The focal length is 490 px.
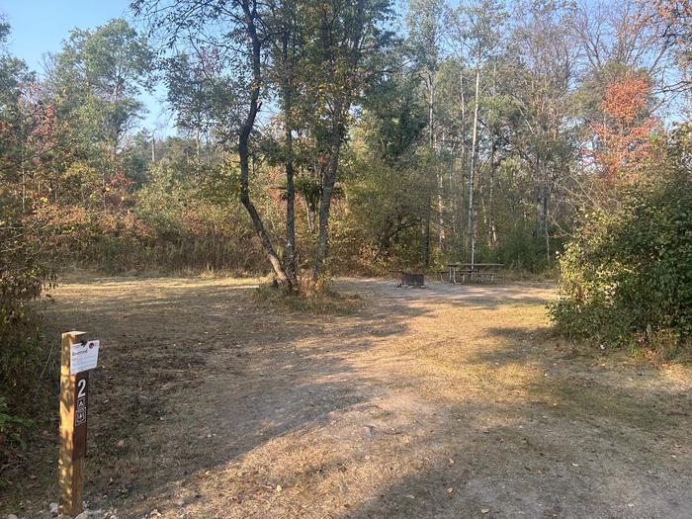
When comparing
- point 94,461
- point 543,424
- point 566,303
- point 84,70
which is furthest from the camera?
point 84,70

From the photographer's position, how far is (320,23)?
32.4 feet

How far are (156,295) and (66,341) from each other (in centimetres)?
995

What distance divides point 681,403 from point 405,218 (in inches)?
622

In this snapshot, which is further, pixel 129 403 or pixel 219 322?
pixel 219 322

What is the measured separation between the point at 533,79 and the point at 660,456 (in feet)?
67.8

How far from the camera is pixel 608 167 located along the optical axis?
16.9 metres

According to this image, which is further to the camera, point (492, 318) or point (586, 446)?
point (492, 318)

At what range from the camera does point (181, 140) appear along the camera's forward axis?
118 ft

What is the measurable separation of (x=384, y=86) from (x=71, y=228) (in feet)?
25.7

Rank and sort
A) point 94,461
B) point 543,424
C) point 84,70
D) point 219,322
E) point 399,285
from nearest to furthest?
1. point 94,461
2. point 543,424
3. point 219,322
4. point 399,285
5. point 84,70

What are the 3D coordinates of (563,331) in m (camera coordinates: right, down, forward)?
(3.22, 1.06, 7.16)

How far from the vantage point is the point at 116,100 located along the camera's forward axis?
37.6 meters

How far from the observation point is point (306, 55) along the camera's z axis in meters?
10.2

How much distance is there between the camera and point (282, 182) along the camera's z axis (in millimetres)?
20203

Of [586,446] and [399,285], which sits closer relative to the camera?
[586,446]

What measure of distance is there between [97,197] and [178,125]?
824 centimetres

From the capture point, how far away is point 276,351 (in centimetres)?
684

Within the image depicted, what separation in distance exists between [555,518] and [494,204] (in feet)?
82.6

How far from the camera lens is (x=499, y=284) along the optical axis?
16.8 m

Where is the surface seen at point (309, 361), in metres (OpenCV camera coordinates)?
(-0.47, 1.31, 6.26)

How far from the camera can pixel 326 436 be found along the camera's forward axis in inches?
148

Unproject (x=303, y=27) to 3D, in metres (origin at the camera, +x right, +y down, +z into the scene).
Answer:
(-0.87, -4.83, 10.09)
